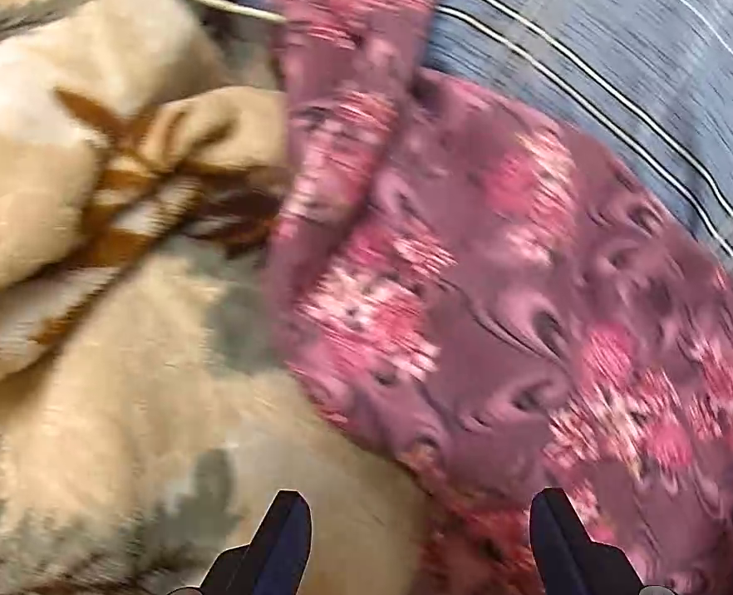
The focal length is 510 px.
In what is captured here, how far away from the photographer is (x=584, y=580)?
0.243 feet

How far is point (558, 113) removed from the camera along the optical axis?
9.10 inches

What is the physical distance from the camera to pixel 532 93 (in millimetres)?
233

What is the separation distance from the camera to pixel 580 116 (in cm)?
22.9

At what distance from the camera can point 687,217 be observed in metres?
0.22

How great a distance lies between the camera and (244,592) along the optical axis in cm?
7.5

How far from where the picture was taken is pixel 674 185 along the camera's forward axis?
22.2cm
